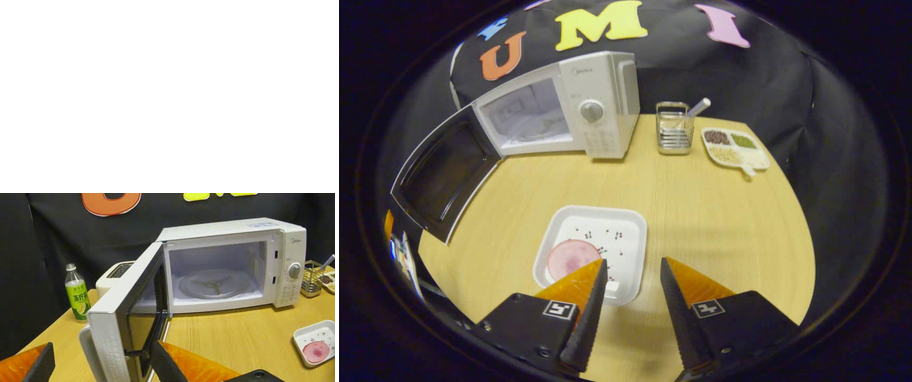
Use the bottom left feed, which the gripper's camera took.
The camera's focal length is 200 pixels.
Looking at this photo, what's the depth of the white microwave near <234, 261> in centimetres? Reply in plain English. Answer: Roughly 63.0 centimeters from the viewpoint.
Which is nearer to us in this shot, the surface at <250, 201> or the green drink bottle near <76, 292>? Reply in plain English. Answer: The green drink bottle near <76, 292> is nearer.
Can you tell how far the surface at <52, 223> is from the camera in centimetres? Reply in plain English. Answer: Estimated at 69.4 centimeters.
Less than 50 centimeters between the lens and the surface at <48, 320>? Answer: no
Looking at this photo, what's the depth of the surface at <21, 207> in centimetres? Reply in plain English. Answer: About 60.6 centimeters from the camera.
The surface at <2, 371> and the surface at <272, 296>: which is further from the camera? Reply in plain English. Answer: The surface at <272, 296> is deeper.
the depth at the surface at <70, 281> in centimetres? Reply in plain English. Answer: Its depth is about 48.5 centimeters.
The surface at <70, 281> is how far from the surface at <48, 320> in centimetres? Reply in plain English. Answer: Best guess: 47.6 centimeters.
